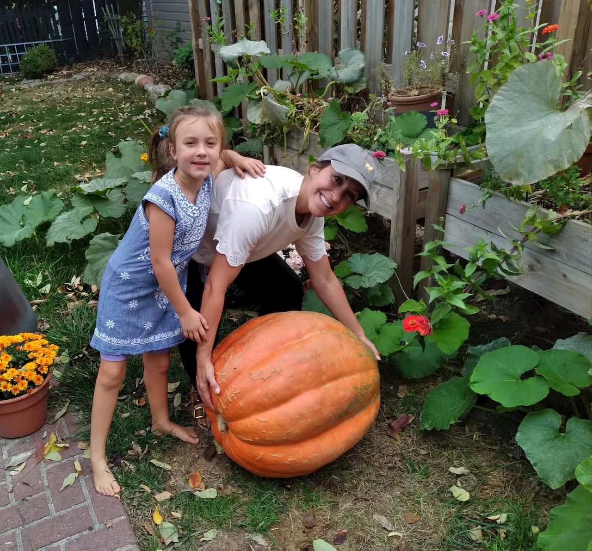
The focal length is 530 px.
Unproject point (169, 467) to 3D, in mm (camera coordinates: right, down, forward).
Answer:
(-537, 817, 2234)

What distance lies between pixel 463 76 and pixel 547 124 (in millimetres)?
1395

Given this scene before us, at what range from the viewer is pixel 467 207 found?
2.40 m

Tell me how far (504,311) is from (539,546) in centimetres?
162

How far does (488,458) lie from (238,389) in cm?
110

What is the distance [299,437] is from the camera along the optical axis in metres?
1.94

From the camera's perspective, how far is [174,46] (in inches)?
416

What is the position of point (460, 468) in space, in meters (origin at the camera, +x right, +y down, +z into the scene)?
(0.67, 0.79, 2.15)

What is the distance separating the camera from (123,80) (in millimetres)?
10367

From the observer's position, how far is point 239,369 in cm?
201

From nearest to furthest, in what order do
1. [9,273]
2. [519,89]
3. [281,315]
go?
[519,89], [281,315], [9,273]

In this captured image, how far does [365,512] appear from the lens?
202 centimetres

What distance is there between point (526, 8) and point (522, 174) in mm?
910

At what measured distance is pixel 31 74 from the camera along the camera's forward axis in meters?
11.8

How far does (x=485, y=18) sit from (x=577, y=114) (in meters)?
1.32

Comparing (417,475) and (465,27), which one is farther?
(465,27)

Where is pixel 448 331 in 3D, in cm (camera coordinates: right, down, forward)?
(65, 24, 223)

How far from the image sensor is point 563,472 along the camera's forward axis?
182 centimetres

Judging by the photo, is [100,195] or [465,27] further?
[100,195]

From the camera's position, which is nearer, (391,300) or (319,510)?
(319,510)

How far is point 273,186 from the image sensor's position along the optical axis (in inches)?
84.0

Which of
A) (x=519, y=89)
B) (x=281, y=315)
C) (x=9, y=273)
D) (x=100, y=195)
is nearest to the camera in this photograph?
(x=519, y=89)

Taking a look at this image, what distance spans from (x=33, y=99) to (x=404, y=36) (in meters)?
8.23
